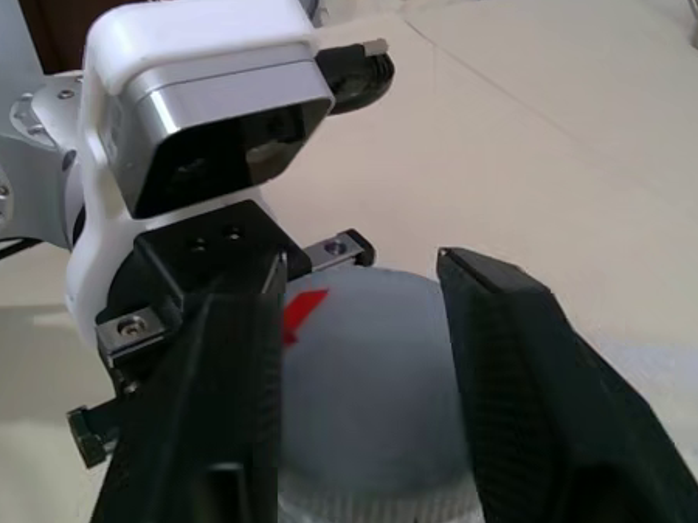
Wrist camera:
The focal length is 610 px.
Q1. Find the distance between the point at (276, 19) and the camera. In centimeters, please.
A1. I'd estimate 11.7 centimeters.

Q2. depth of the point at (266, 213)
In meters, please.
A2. The camera is 0.162 meters from the point at (266, 213).

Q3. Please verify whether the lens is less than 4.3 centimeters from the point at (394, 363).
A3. No.

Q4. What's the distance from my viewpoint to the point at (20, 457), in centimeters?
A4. 27.5 centimeters from the camera.

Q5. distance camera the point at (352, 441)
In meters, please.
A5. I'd estimate 0.093 meters.

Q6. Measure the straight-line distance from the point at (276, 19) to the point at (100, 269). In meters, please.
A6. Straight line: 0.082 meters.

